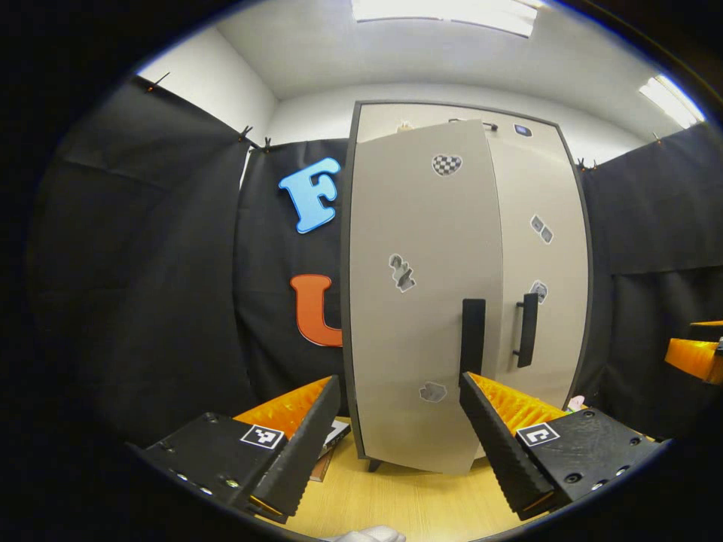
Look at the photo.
How far does the camera sit from the door handle at (471,334)?
Answer: 261 mm
The shoe cabinet at (422,113) further away than point (270,322)?
Answer: no
Distance of the door handle at (471,334) relative to point (279,214)?
Answer: 864 mm
Depth reading at point (279,214)?
Answer: 905 mm
Based on this photo, what's the distance between point (276,113) and the shoe cabinet at (422,113)?
Answer: 1440 mm
